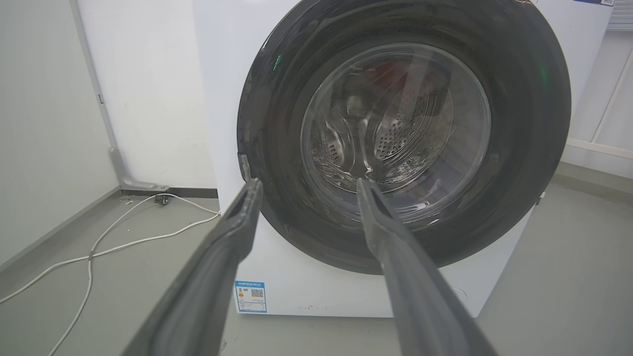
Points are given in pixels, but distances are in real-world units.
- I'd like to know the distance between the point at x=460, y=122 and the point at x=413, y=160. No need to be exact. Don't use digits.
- One hundred thirteen millimetres.
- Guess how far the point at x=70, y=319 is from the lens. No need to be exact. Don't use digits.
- Six hundred seven millimetres.
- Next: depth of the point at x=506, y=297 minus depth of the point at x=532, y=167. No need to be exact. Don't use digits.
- Three hundred fifteen millimetres.
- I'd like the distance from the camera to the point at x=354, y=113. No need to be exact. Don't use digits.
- Four hundred fifty-three millimetres.
